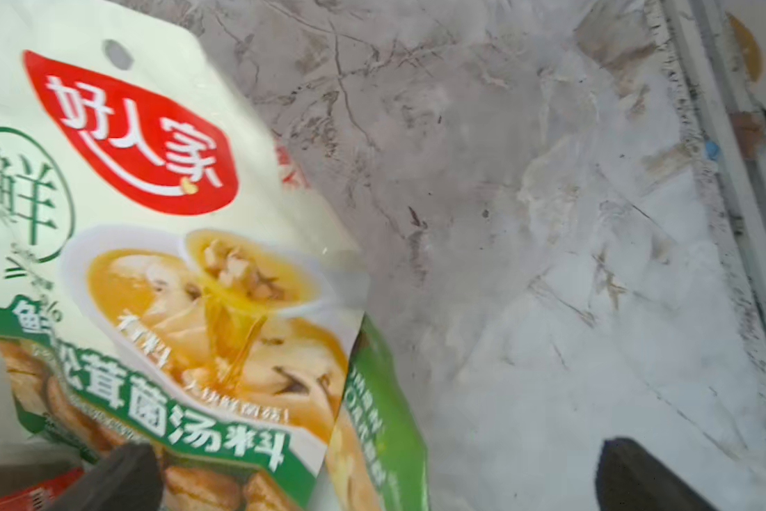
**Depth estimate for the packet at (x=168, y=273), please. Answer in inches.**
~6.6 inches

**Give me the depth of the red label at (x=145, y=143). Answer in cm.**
~14.7 centimeters

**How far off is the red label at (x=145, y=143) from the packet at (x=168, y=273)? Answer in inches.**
~1.8 inches

